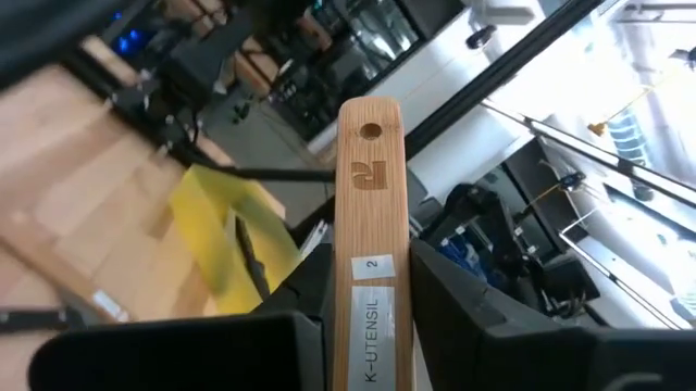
Does the photo show a wooden utensil? yes
